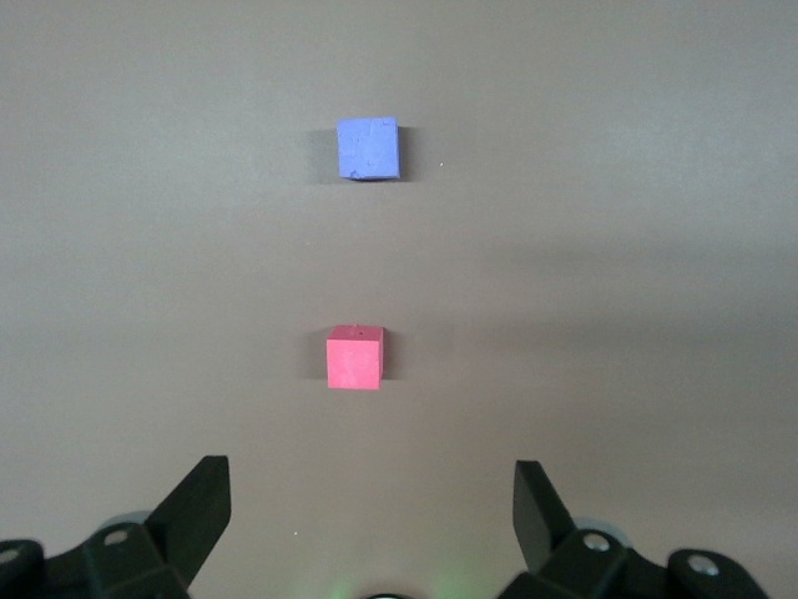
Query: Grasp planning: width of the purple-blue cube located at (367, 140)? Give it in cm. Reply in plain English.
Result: Around 6.2 cm, I'd say.
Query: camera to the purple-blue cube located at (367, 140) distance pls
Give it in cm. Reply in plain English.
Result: The camera is 50.0 cm from the purple-blue cube located at (367, 140).
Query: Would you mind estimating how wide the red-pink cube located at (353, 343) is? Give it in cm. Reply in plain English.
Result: Something like 6.3 cm.
